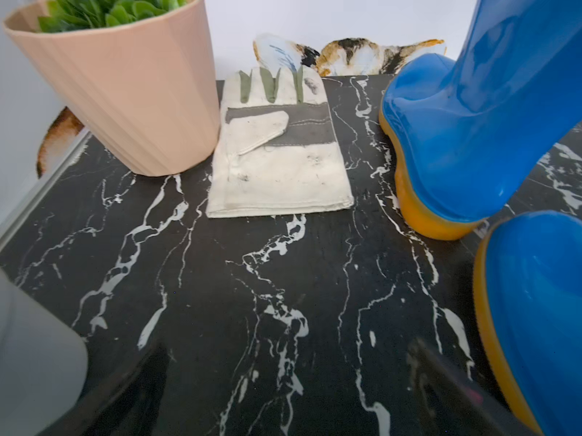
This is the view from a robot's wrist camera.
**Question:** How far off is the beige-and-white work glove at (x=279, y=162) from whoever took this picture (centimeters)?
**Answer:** 25.0 cm

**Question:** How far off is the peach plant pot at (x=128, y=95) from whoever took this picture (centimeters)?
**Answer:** 17.1 cm

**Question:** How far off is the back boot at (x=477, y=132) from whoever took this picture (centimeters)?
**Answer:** 13.8 cm

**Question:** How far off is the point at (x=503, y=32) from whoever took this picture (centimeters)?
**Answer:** 12.2 cm

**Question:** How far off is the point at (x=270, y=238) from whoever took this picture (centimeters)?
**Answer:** 19.8 cm

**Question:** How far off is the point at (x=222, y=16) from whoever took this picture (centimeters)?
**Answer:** 33.2 cm

